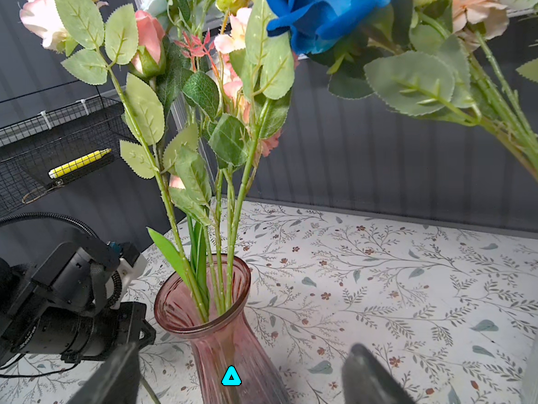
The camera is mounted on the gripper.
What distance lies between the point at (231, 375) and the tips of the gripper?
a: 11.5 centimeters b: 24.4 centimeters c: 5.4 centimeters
b

